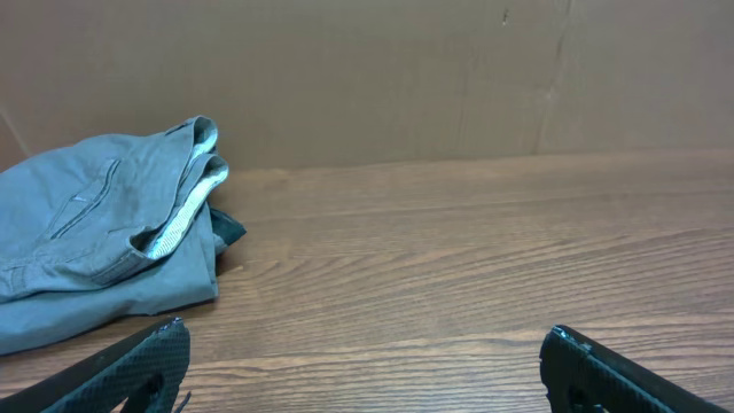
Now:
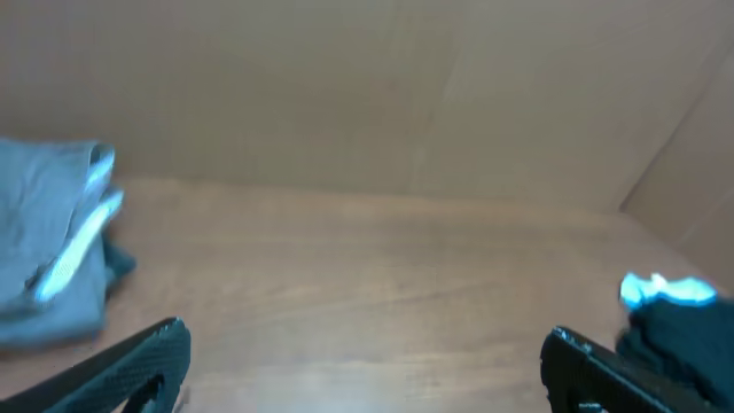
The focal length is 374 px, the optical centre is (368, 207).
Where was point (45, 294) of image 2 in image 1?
[153, 256]
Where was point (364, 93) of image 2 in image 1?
[470, 28]
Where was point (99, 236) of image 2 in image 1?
[205, 204]
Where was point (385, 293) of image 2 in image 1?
[544, 250]
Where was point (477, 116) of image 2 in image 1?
[619, 31]
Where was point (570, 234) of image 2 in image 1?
out of view
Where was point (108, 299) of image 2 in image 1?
[220, 272]
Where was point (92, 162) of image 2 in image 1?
[197, 139]
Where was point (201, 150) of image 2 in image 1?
[302, 130]
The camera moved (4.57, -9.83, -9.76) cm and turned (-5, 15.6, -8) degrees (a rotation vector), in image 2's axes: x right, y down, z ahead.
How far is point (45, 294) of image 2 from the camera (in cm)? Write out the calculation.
Same point in image 1: (153, 256)
Lens distortion: small
Without the rotation = (153, 256) rotated by (5, -15.6, 8) degrees = (-15, 185)
Disparity in y = 185 - 294 = -109 px
Pixels from centre = 185 - 207 = -22 px
Depth = (focal length * move down - pixels from centre * move ahead) / disparity = (374 * (-9.83) - (-22) * (-9.76)) / (-109) = (-3676.42 - 214.72) / (-109) = -3891.14 / (-109) = 35.7 cm
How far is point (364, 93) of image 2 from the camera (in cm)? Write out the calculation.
Same point in image 1: (470, 28)
Lens distortion: small
Without the rotation = (470, 28) rotated by (5, -15.6, 8) degrees = (394, 4)
Disparity in y = 4 - 93 = -89 px
Pixels from centre = 4 - 207 = -203 px
Depth = (focal length * move down - pixels from centre * move ahead) / disparity = (374 * (-9.83) - (-203) * (-9.76)) / (-89) = (-3676.42 - 1981.28) / (-89) = -5657.7 / (-89) = 63.6 cm
